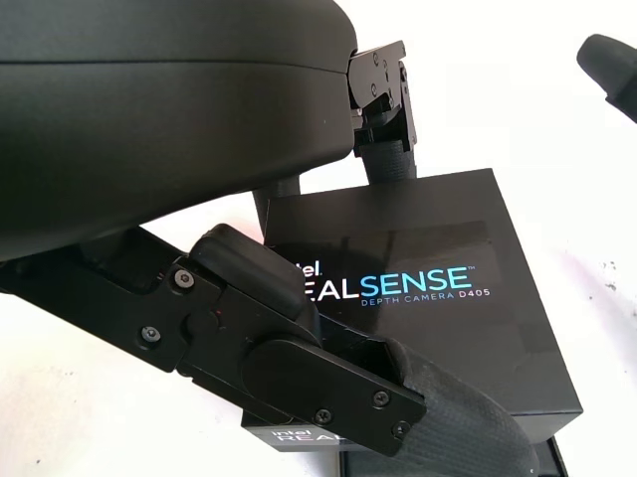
Query: What's the camera depth reading for the spot at (511,154), in cm? Reply in plain English.
Result: Roughly 28.4 cm.
Query: Estimate the distance from the camera to the spot at (159,447). Use cm. Reply in plain English.
Result: The depth is 17.6 cm.
Query: How far away from the viewer does the spot at (65,355) sit, in cm? Reply in plain English.
Result: The spot at (65,355) sits about 19.9 cm away.
